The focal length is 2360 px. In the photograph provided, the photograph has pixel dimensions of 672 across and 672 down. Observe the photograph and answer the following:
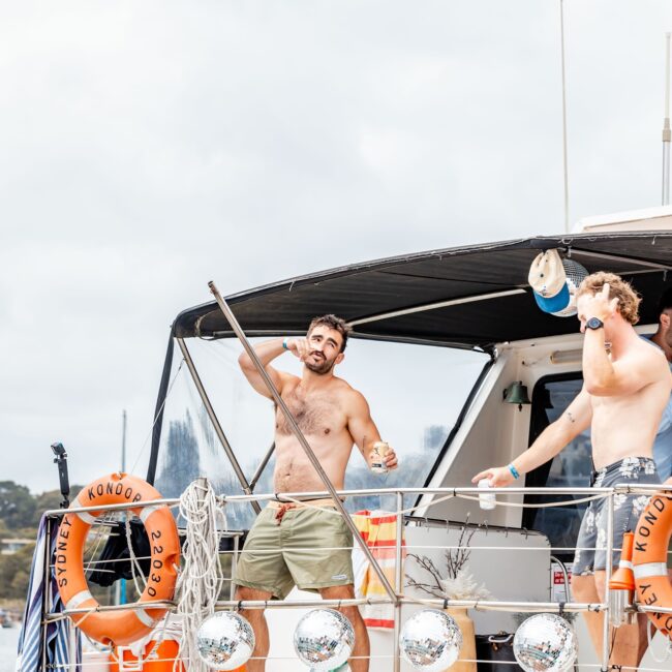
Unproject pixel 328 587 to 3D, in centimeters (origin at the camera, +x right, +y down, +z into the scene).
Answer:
(-4, 114, 1072)

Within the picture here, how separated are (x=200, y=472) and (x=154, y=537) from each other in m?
2.71

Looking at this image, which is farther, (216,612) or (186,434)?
(186,434)

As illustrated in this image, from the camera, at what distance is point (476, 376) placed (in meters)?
15.2

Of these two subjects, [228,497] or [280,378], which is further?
[280,378]

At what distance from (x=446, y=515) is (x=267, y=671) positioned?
260cm

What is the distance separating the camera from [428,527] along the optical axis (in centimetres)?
1246

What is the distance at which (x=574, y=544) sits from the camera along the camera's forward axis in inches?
559

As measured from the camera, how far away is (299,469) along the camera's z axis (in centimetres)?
1147

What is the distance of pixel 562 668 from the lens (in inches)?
352

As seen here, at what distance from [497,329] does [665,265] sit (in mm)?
3139

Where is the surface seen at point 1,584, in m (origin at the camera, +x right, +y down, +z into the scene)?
(-6.65, 4.94, 46.94)

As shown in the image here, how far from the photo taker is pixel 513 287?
43.2ft

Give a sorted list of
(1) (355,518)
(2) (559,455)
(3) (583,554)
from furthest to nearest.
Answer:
1. (2) (559,455)
2. (1) (355,518)
3. (3) (583,554)

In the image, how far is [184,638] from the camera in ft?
33.3

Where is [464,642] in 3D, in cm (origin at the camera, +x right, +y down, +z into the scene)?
(62, 148, 1143)

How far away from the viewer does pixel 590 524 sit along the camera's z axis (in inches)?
383

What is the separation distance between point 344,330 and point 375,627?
148 cm

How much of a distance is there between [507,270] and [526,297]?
4.89ft

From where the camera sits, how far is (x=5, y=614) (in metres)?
37.4

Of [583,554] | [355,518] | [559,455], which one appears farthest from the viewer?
[559,455]

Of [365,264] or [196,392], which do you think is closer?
[365,264]

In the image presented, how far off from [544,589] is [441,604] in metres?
4.04
